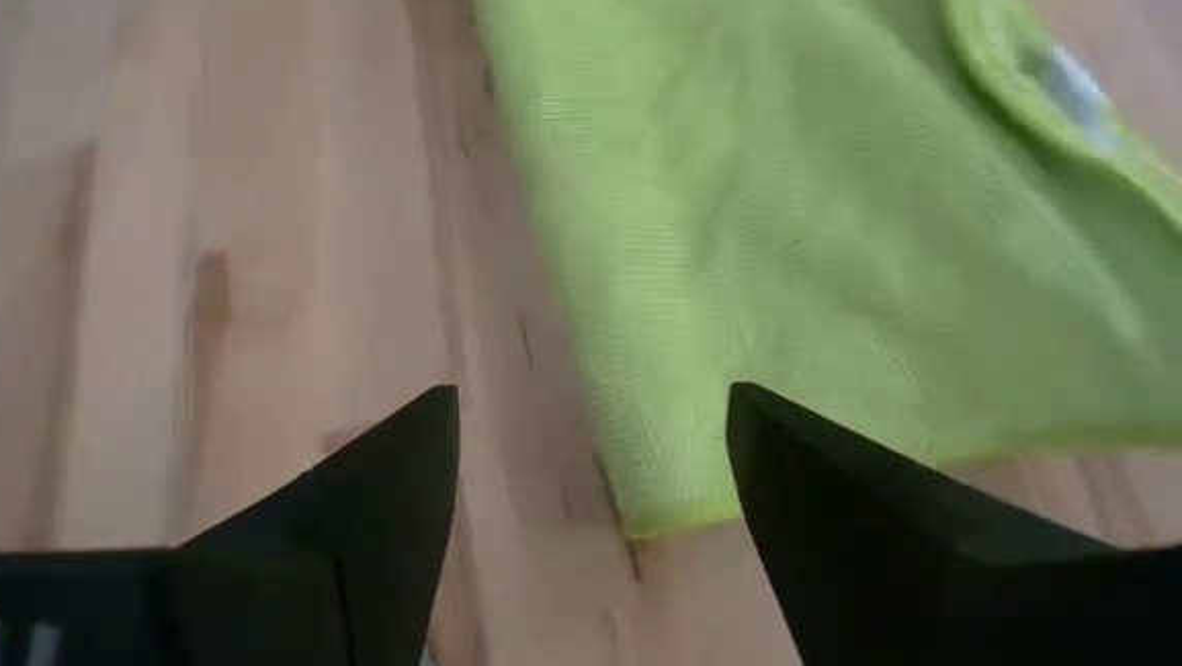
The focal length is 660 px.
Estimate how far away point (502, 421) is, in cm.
17.1
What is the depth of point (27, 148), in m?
0.240
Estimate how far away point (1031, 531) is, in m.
0.061
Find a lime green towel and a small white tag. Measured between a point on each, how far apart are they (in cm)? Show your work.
Lime green towel: pixel (857, 232), depth ≈ 16.4 cm
Small white tag: pixel (1070, 85), depth ≈ 16.1 cm
Gap across the image ≈ 6.3 cm
Depth gap = 16.4 - 16.1 = 0.3 cm
Total distance = sqrt(gap across the image^2 + depth gap^2) = sqrt(6.3^2 + 0.3^2) = 6.3 cm
